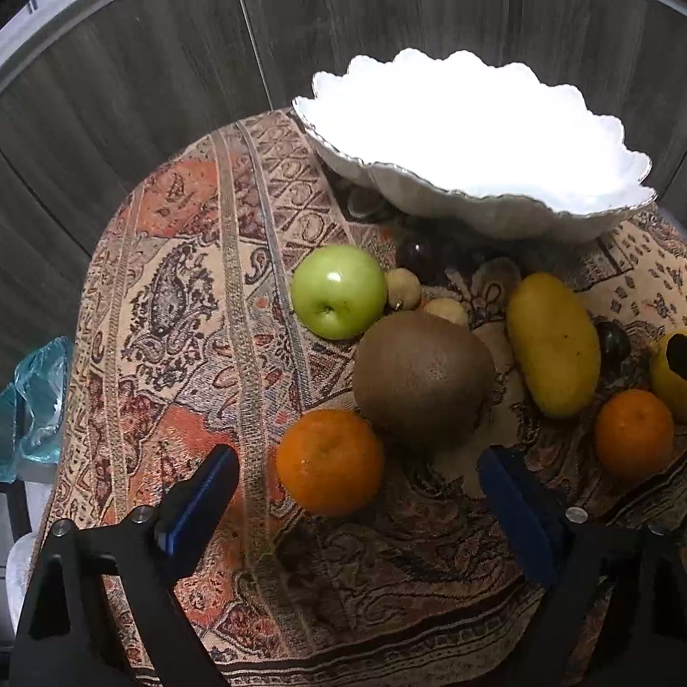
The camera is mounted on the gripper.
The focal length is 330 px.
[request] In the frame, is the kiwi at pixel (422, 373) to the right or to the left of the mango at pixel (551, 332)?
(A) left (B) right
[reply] A
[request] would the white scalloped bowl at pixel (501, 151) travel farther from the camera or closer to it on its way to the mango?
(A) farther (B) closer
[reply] B
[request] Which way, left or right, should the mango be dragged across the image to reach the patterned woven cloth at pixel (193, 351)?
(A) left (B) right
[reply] A
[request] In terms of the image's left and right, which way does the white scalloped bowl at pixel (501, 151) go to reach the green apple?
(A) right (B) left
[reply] B
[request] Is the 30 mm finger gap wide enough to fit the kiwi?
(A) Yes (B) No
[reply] B
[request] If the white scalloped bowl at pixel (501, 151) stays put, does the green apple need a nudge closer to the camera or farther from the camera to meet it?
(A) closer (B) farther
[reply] B
